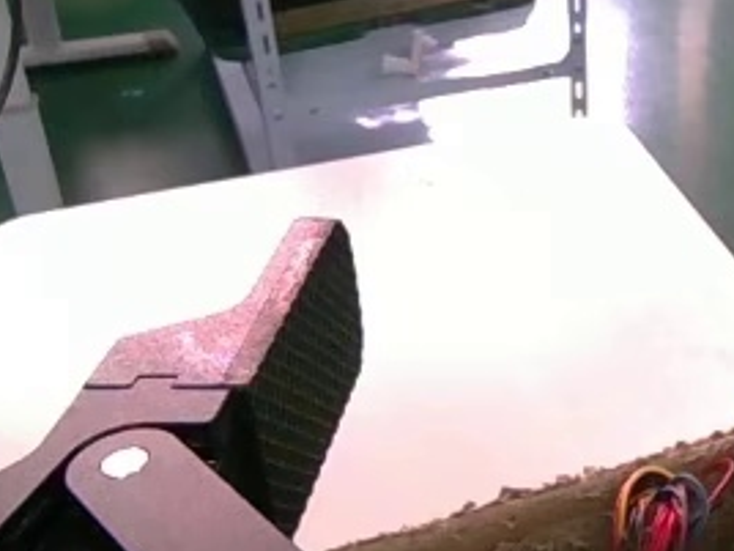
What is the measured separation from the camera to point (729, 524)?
419 millimetres

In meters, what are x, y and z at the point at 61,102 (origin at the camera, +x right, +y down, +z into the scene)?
(-0.594, -0.355, 2.614)

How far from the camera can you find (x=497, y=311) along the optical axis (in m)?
0.940

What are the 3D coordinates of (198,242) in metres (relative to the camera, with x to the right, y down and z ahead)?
(-0.133, -0.029, 1.065)

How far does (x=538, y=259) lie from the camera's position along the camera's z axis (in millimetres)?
986

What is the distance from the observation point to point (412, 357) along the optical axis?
2.997 feet

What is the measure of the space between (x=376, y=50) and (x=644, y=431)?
121.3 centimetres

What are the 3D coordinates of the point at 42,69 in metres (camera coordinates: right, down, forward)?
(-0.655, -0.436, 2.711)

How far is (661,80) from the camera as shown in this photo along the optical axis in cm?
256.5

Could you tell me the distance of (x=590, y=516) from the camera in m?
0.433

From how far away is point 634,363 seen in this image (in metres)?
0.867

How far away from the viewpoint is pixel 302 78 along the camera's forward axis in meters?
1.878

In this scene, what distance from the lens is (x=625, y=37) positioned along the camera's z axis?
274.2cm
